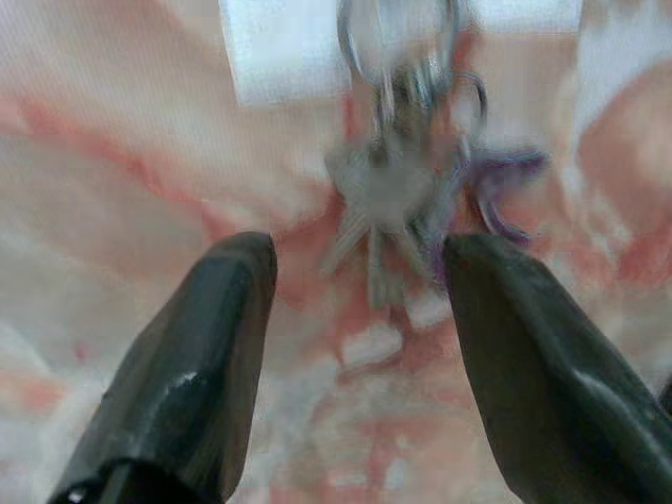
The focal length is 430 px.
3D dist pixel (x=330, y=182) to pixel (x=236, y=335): 8 centimeters
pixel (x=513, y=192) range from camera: 15 centimeters
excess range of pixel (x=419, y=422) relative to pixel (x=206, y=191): 9 centimeters
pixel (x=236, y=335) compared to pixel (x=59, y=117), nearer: Pixel (x=236, y=335)
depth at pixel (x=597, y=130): 15 centimeters
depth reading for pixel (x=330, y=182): 13 centimeters
